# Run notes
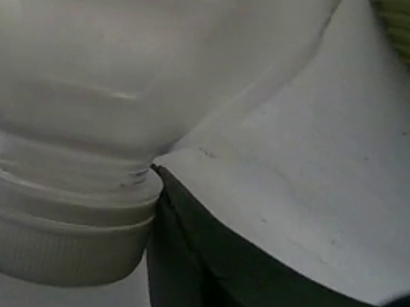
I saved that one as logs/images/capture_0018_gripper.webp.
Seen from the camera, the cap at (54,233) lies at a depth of 10.8 cm.
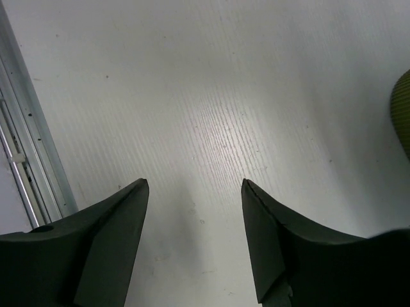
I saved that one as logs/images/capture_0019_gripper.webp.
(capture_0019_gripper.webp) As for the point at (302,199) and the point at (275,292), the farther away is the point at (302,199).
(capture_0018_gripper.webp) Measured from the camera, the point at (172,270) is 10.7 cm away.
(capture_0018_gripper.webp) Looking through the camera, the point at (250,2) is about 8.9 cm away.
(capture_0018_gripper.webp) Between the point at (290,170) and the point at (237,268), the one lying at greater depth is the point at (290,170).
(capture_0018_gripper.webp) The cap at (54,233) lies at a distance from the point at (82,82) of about 3.0 cm.
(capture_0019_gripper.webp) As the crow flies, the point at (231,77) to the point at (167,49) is 7.1 cm.
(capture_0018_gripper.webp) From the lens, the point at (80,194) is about 10.8 cm away.
